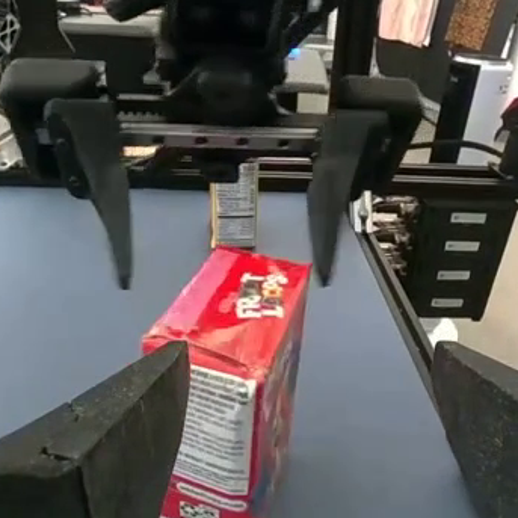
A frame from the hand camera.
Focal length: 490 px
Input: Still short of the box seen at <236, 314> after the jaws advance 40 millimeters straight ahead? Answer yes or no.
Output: Yes
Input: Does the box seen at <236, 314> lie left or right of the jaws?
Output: For the box seen at <236, 314>, it's left.
